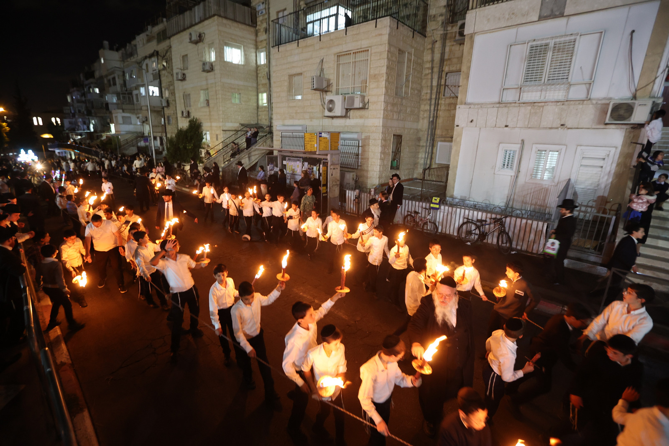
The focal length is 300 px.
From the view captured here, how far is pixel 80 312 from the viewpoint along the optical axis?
6680 mm

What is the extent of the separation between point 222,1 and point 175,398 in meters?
28.5

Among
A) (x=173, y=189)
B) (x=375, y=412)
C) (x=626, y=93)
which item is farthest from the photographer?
(x=173, y=189)

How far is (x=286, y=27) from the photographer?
20.2 meters

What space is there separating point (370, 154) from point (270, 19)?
52.3ft

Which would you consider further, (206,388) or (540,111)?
(540,111)

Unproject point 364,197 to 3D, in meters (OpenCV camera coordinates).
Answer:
(1.42, -1.19, 13.93)

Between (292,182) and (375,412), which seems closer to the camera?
(375,412)

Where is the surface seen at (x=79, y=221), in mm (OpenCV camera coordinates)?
(-9000, -44, 10484)

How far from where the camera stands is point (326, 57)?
17.6 metres

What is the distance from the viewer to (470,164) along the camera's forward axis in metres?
14.1

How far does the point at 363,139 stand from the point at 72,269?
553 inches

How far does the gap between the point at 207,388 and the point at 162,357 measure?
1.25 m

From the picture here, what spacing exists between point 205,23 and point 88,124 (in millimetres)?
44444

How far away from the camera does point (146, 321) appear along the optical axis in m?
6.34

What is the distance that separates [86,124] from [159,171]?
167ft

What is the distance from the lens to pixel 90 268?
8.79 metres

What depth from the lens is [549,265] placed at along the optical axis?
8234 mm

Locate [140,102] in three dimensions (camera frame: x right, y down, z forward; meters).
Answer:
(-23.12, -14.36, 35.47)

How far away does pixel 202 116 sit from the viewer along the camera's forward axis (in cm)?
2683

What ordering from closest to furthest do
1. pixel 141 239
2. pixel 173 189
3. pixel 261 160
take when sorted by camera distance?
pixel 141 239 → pixel 173 189 → pixel 261 160

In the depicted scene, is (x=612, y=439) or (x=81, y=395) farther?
(x=81, y=395)

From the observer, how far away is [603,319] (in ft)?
14.1
